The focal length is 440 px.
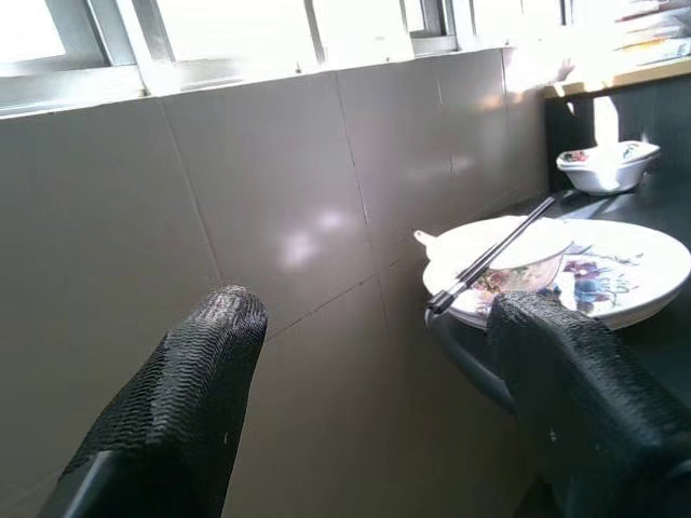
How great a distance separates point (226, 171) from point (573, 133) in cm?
71.8

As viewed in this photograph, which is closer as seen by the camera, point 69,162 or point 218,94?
point 69,162

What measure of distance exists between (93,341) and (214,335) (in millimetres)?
307

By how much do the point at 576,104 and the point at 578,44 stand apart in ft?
0.537

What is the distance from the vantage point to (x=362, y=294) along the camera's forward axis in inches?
21.33

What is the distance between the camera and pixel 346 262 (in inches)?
20.30

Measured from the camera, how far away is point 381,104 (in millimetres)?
528

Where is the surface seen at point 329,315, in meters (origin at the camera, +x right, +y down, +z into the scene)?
(-0.022, 0.066, 0.507)

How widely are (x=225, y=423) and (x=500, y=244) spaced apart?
36.7 cm

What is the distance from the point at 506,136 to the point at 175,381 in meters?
0.805

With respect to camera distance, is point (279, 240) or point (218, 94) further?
point (279, 240)

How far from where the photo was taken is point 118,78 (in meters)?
0.394

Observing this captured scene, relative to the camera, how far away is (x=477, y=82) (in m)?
0.694

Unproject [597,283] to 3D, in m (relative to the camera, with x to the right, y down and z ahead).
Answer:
(0.227, 0.023, 0.403)

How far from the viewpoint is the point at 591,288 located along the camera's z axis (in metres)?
0.397

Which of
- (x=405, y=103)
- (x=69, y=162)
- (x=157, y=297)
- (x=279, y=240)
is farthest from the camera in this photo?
(x=405, y=103)

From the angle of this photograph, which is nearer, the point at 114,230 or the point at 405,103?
the point at 114,230

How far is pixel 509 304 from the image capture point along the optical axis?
9.3cm

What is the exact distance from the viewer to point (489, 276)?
1.243ft

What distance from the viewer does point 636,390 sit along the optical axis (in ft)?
0.203

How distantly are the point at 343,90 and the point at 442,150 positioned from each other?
206 millimetres

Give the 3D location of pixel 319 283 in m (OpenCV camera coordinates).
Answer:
(-0.033, 0.028, 0.490)

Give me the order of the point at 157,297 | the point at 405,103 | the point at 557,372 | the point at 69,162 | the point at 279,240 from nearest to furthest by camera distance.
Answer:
the point at 557,372, the point at 69,162, the point at 157,297, the point at 279,240, the point at 405,103
